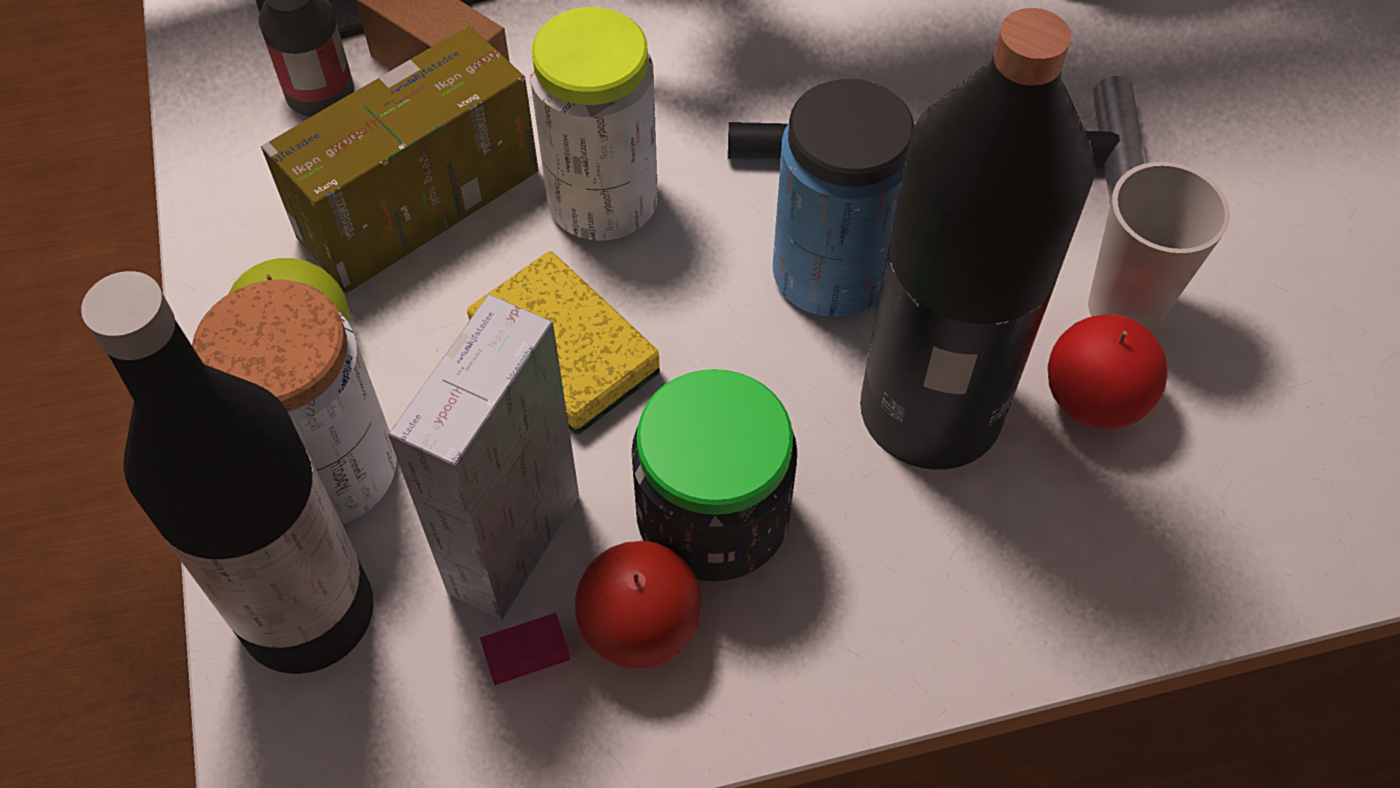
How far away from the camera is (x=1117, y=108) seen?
0.96 meters

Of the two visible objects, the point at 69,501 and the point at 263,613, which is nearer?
the point at 263,613

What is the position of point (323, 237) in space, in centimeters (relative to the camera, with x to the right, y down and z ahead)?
(-23.0, -9.6, 86.9)

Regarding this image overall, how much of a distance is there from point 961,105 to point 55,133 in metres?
1.57

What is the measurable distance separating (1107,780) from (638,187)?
863mm

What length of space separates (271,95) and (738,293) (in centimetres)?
36.8

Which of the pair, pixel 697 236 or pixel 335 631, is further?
pixel 697 236

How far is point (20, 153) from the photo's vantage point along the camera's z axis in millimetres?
1846

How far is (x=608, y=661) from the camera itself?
0.77 meters

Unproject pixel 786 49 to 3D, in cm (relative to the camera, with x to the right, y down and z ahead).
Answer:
(6.2, -24.9, 102.7)

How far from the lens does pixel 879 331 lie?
2.581ft

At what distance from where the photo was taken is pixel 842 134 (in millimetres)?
797

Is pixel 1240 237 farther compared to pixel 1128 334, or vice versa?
pixel 1240 237

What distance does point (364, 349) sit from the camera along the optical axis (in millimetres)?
892

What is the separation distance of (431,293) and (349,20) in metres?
0.25

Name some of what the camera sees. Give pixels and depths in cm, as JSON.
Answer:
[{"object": "block", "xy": [525, 648], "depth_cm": 77.0}, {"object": "box", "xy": [405, 157], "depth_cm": 86.4}]

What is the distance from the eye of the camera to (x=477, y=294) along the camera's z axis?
0.92m

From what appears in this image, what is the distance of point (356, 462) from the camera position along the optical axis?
0.79m
